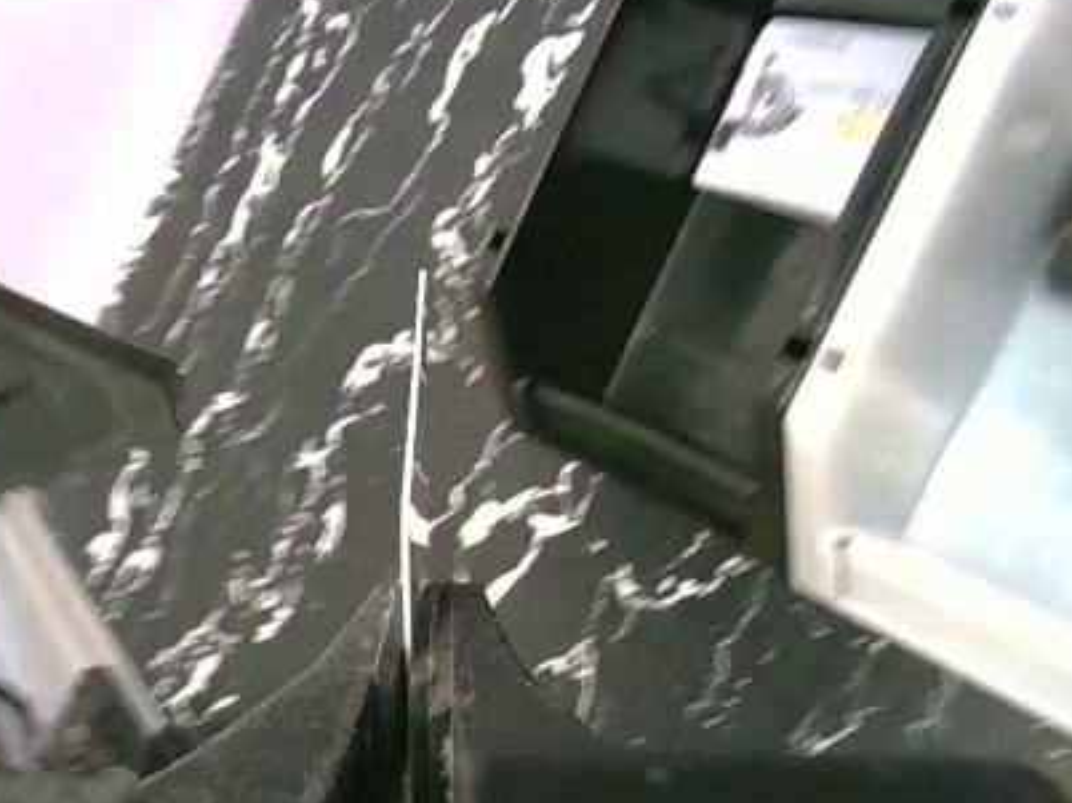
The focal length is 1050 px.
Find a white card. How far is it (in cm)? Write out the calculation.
Position in the image: (822, 84)
Edge pixels: (760, 204), (850, 25)
Apparent size = √((850 - 760)² + (204 - 25)²) = 200 px
True size ≈ 6.3 cm
Depth = focal length × true size / apparent size = 1050 × 6.3 / 200 = 33.1 cm
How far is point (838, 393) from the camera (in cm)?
25.0
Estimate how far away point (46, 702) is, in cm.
60.9
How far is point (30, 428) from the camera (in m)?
0.248
